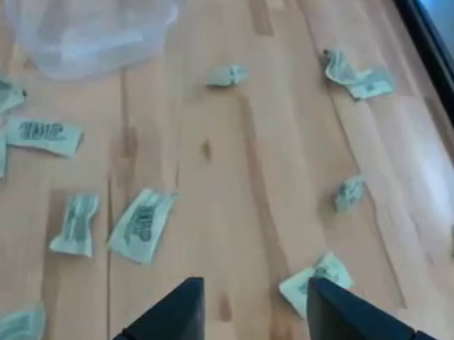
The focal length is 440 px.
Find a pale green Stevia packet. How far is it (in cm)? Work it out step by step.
Position in the image: (54, 136)
Edge pixels: (4, 126), (77, 142)
Size in pixels = sqrt((77 - 4)**2 + (142 - 126)**2) = 75 px
Real size ~ 5.9 cm
Depth = focal length * real size / size in pixels = 440 * 5.9 / 75 = 34.6 cm
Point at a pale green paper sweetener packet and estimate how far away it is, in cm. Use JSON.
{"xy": [74, 242], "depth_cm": 30.7}
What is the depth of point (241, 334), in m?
0.308
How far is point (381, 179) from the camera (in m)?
0.410
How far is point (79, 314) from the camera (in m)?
0.292
